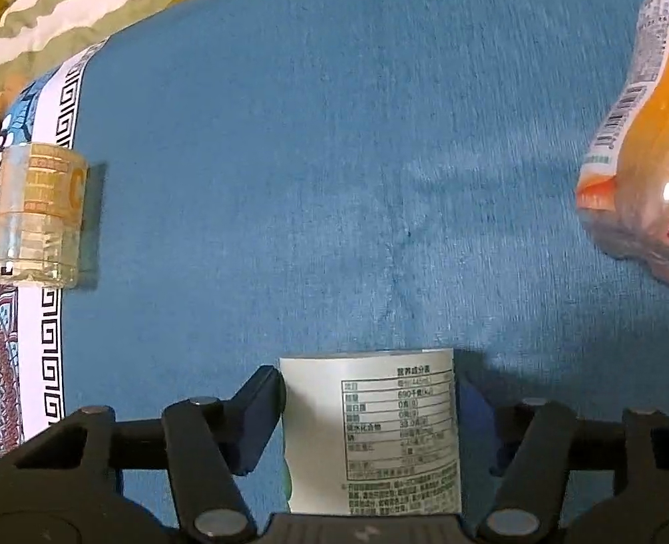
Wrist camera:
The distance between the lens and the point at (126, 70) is 28.9 cm.
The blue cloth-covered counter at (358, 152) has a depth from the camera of 21.0 cm.
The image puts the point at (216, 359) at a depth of 23.2 cm.
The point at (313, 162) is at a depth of 21.9 cm.
